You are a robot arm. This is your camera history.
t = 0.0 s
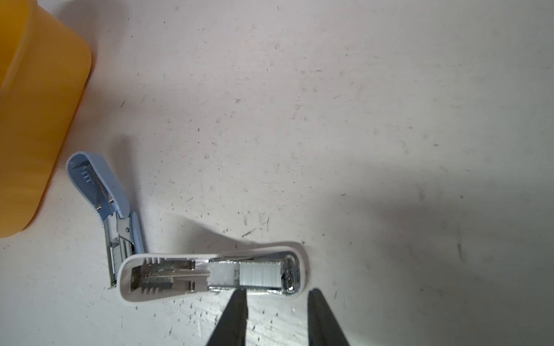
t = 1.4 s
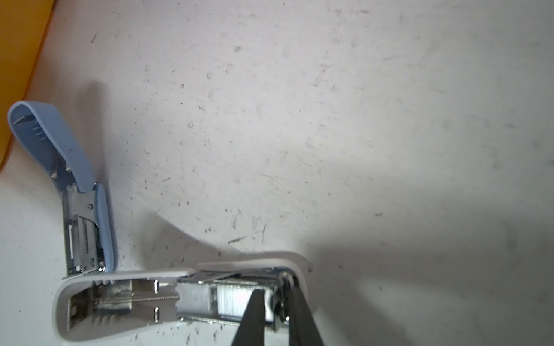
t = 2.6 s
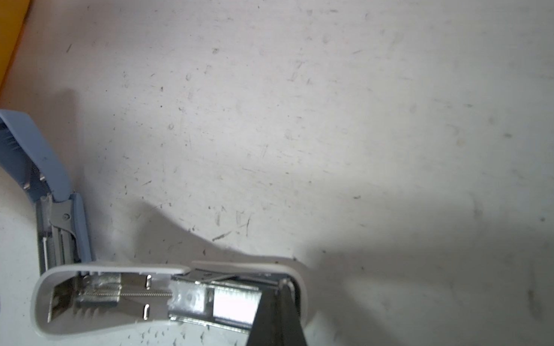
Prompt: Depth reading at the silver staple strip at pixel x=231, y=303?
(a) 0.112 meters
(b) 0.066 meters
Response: (a)

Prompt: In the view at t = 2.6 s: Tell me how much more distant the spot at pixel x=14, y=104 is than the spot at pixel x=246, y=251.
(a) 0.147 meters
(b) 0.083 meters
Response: (b)

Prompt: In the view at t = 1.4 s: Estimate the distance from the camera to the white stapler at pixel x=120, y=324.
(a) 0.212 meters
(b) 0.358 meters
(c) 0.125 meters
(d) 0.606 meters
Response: (c)

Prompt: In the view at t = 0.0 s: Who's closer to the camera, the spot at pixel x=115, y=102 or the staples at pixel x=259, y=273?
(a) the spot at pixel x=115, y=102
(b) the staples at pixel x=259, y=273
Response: (b)

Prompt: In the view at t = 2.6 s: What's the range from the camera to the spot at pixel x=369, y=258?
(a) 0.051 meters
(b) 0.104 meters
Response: (b)

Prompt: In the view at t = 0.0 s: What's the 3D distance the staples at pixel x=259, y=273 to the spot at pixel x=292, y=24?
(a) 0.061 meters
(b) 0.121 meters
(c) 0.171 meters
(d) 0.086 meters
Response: (c)

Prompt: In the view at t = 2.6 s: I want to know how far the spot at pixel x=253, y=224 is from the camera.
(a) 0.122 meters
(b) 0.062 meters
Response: (a)

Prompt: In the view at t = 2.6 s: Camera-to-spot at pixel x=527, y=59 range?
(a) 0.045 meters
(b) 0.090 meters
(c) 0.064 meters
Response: (b)

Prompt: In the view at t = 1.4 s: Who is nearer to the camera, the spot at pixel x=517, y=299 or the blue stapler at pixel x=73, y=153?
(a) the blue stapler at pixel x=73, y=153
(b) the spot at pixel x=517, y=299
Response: (b)

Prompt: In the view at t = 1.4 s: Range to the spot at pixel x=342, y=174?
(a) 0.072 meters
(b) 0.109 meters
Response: (b)

